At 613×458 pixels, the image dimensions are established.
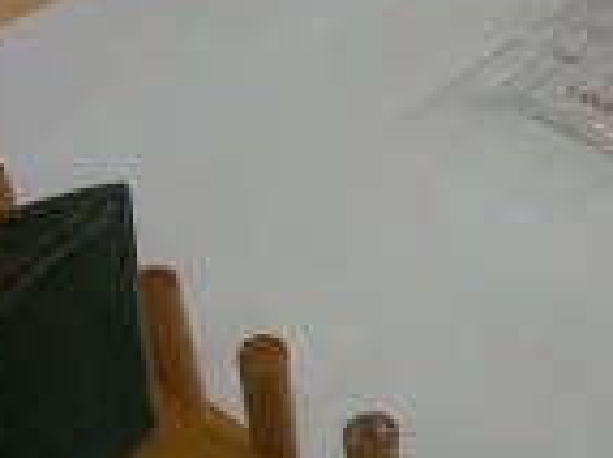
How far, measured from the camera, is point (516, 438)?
251 millimetres

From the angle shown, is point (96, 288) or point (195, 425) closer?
point (96, 288)

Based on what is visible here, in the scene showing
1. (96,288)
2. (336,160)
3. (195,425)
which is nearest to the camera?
(96,288)

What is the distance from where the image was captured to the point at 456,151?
0.339m

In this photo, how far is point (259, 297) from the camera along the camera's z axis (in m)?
0.297

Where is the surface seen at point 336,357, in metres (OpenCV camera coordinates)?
(0.010, 0.038, 0.278)

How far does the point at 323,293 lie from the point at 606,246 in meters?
0.094

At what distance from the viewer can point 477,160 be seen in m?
0.336

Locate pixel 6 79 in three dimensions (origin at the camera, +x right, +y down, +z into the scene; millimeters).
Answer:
(-114, -59, 392)

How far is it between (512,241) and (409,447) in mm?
85

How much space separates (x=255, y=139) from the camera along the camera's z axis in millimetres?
354

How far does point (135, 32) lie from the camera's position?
0.411m

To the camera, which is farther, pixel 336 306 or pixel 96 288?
pixel 336 306

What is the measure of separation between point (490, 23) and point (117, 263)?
13.42 inches

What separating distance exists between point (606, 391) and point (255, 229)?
0.128m

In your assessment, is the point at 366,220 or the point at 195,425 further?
the point at 366,220

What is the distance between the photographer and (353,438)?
0.561 feet

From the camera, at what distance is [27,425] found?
0.077 meters

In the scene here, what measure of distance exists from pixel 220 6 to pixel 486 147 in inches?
5.85

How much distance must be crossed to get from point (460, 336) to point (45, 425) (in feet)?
0.689

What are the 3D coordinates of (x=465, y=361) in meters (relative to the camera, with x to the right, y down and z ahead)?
(0.047, 0.039, 0.271)

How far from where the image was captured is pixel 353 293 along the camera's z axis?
29.5 cm

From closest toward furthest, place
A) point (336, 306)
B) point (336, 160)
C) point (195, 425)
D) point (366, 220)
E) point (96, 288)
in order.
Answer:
point (96, 288) → point (195, 425) → point (336, 306) → point (366, 220) → point (336, 160)
